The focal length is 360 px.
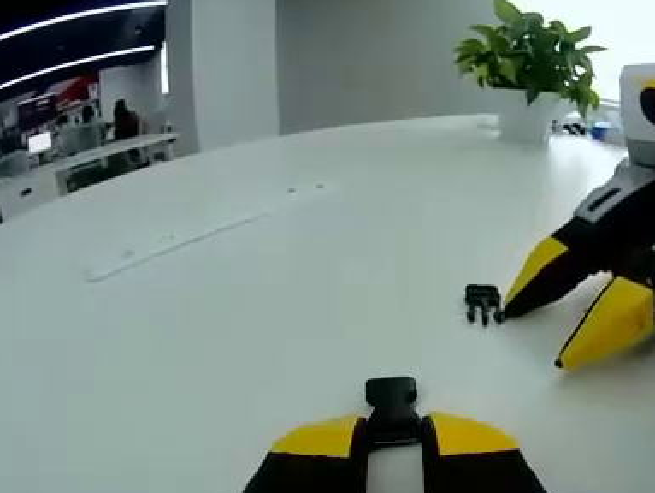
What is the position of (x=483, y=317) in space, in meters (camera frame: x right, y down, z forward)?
(0.081, 0.038, 0.175)

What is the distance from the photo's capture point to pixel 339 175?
19.34 inches

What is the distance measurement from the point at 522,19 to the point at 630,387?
832 millimetres

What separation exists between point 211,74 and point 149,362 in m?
2.58

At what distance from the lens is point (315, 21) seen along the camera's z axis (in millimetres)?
2981

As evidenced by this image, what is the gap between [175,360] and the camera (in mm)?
170

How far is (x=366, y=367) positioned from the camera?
0.513 feet

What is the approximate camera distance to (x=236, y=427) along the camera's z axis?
130 millimetres

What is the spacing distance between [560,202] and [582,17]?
213.5 centimetres

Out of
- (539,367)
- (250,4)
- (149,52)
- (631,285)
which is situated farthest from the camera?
(149,52)

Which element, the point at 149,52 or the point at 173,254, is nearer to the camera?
the point at 173,254

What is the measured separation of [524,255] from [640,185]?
0.353 ft

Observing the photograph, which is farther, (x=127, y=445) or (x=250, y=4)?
(x=250, y=4)

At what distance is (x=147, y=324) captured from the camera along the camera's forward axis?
0.660 feet

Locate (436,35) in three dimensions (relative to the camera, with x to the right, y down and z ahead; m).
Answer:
(0.728, -1.520, 2.189)

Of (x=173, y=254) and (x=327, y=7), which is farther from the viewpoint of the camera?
(x=327, y=7)

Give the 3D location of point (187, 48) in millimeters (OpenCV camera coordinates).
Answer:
(-1049, -1381, 2173)

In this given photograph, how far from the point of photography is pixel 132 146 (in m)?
1.98

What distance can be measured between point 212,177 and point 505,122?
0.66 metres

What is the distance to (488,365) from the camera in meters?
0.14

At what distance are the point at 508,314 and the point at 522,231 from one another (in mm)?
130

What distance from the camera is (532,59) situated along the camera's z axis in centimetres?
61.5

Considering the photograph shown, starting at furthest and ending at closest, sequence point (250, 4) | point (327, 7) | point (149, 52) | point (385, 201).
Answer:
point (149, 52), point (327, 7), point (250, 4), point (385, 201)
